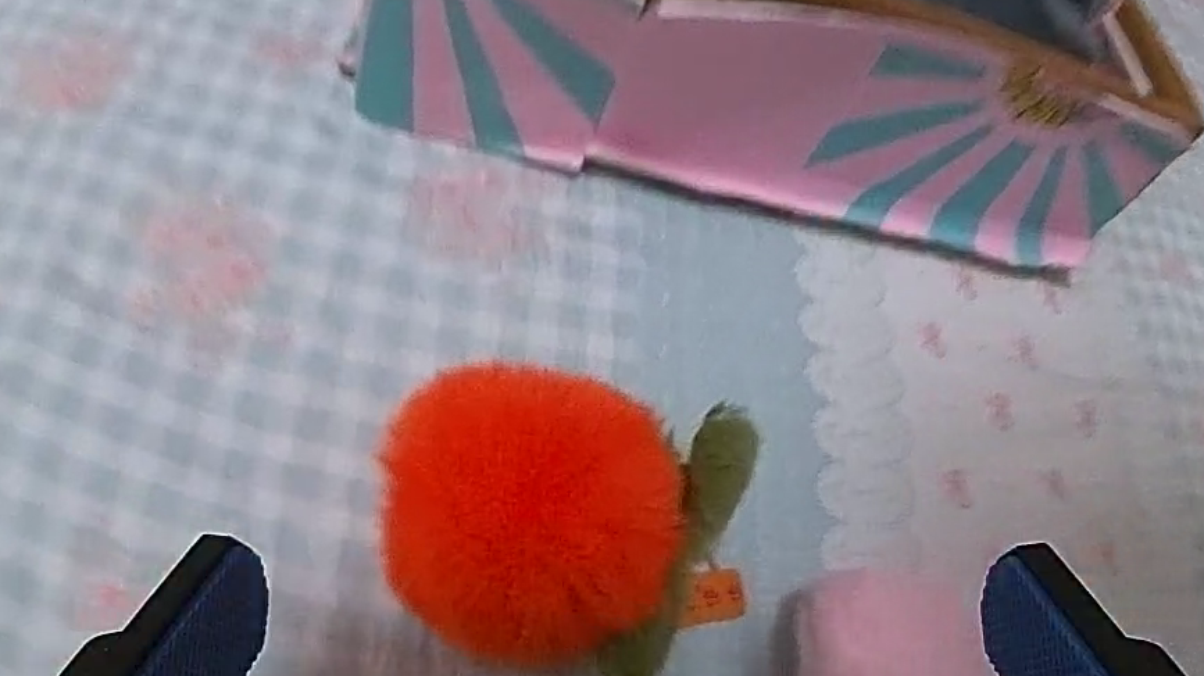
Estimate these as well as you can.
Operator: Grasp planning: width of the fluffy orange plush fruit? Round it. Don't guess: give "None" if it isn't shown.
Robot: 0.07 m
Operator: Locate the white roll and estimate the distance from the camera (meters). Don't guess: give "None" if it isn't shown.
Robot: None
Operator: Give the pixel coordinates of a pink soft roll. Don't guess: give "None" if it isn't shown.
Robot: x=886, y=673
